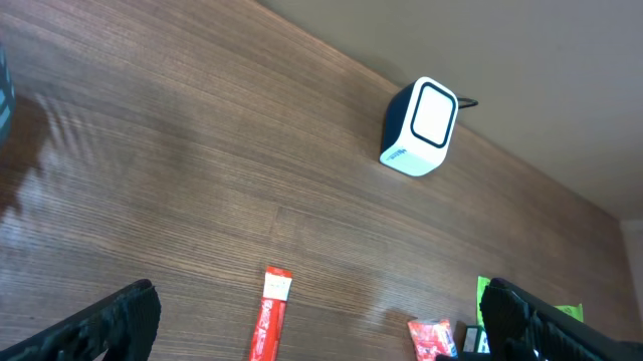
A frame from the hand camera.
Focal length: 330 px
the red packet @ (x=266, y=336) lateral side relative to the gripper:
left
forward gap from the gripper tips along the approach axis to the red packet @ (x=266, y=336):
16.5 cm
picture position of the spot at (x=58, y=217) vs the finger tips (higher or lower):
higher
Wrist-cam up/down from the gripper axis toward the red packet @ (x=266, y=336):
down
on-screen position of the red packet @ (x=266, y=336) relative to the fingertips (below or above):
below
